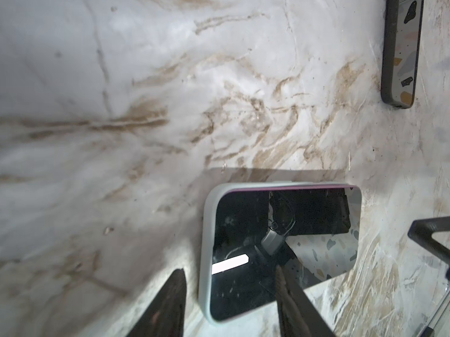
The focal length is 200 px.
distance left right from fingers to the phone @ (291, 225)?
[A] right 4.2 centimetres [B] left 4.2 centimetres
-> A
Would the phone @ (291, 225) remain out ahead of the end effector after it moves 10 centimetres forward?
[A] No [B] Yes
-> A
